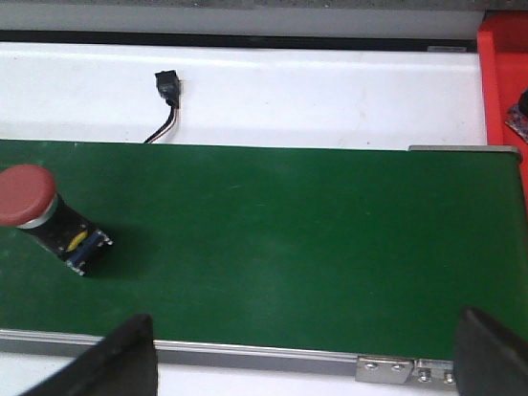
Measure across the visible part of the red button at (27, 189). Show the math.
True span ≈ 3.2 cm
Edges: (27, 164), (27, 221)
Span in pixels = 221 − 164 = 57 px
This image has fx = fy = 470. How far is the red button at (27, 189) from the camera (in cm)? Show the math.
Depth = focal length × true span ÷ span in pixels = 470 × 3.2 ÷ 57 = 26.4 cm
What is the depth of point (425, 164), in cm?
33.2
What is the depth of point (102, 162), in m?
0.351
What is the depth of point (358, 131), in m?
0.434
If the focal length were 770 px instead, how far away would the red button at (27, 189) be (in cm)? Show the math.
Depth = focal length × true span ÷ span in pixels = 770 × 3.2 ÷ 57 = 43.2 cm
